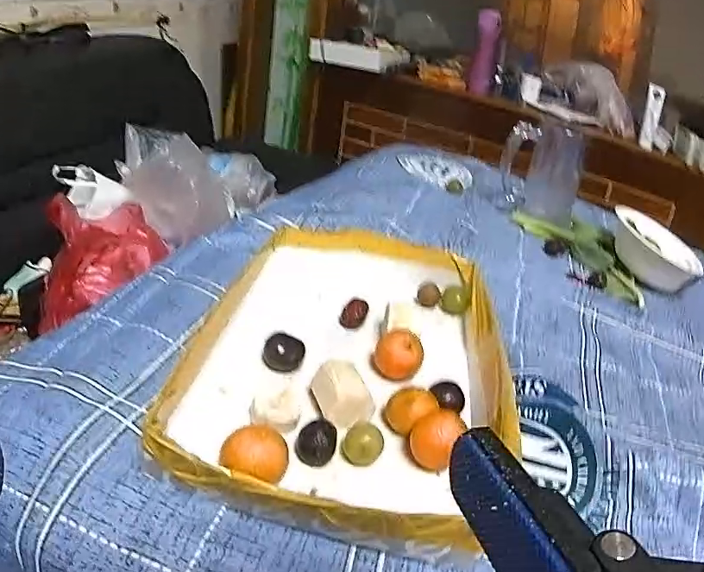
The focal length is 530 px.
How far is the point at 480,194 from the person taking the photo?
0.792m

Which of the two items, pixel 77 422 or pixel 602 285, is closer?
pixel 77 422

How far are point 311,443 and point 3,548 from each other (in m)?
0.180

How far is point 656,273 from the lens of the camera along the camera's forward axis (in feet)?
1.975

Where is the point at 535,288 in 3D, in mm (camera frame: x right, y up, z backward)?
(196, -3, -540)

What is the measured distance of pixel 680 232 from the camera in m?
1.249

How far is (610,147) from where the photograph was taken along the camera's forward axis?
122.8 centimetres

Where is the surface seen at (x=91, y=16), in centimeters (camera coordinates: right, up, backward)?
(-68.2, 75.3, -119.4)

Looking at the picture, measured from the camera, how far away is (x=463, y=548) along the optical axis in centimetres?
23.6

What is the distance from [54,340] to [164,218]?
0.562m

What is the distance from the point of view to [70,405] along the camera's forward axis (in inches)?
10.25

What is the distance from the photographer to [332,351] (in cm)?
39.1

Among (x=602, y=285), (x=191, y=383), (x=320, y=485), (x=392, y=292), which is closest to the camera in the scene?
(x=320, y=485)

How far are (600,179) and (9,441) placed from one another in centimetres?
138.6

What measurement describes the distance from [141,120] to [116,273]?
631 mm

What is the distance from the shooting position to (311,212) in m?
0.572

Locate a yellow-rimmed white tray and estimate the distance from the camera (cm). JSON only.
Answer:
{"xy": [493, 359], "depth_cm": 35.9}

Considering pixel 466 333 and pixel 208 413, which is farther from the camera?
pixel 466 333
